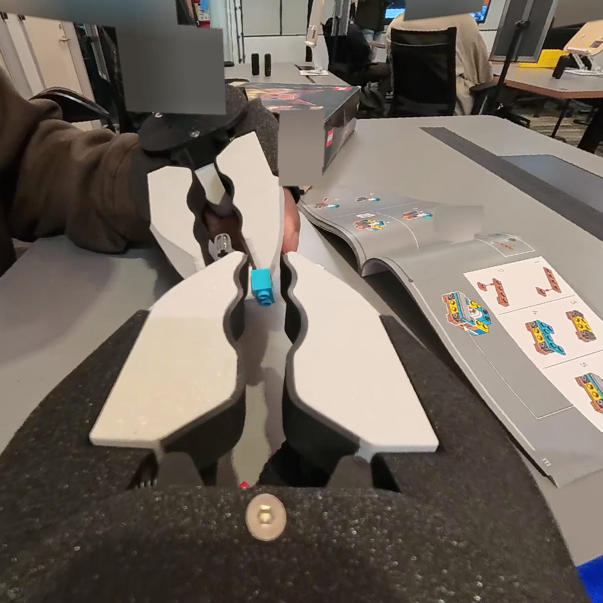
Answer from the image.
distance camera the open instruction booklet @ (520, 311)
In mm, please. Digits only.
252

Is the camera closer to pixel (149, 174) than to the teal brick @ (263, 287)?
No

What is the depth value of pixel (507, 458) (mm)? Digits only.
69

How far back from the lens is pixel (589, 297) (mm)? Digits only.
295

Please tell me the depth of pixel (365, 77) as seen from the camera. In mm, please. Digits only.
3860

